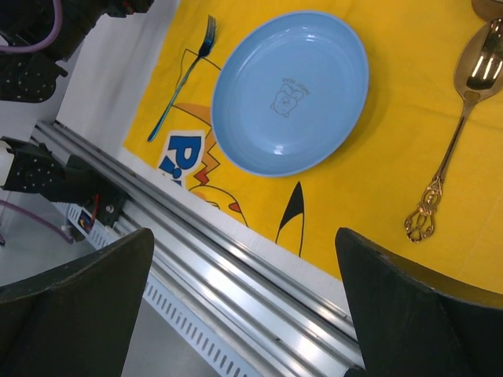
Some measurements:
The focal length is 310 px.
How much does the wrist need to advance for the fingertips to be even with the spoon at <477, 78>? Answer: 16.4 cm along the approach axis.
Going 40 cm along the direction the fingers point: short of the plate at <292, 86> still? Yes or no? Answer: No.
is the spoon at <477, 78> on the gripper's right side
Yes or no? Answer: Yes.
From the wrist camera view, is the plate on the gripper's left side? Yes or no? Answer: No.
